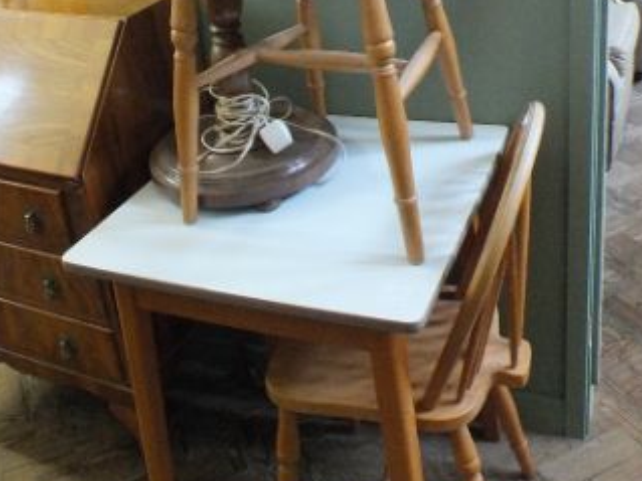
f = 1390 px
How far would I have to move to get from the table with white top at x=298, y=278 to the chair spindle back at x=492, y=264 in a straight line, in metres? Round it. Return JSON.
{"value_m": 0.3}
How far would I have to move to get from the walnut bureau at x=5, y=162 to the electrical cord at x=246, y=125 in a straight line, in metres? Round it. Return JSON.
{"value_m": 0.4}
Report the depth value at the electrical cord. In metres, please. Round it. Return JSON.
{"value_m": 2.4}
Say which is nearer to the lens: the table with white top or the walnut bureau at x=5, y=162. Return JSON.
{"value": "table with white top"}
Length of the chair spindle back at x=492, y=264 (longest side), in metres? Round it. Return JSON.
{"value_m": 0.5}
How much distance separates the camera from the chair spindle back at x=492, y=264, in metres? Round it. Return JSON.
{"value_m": 2.1}
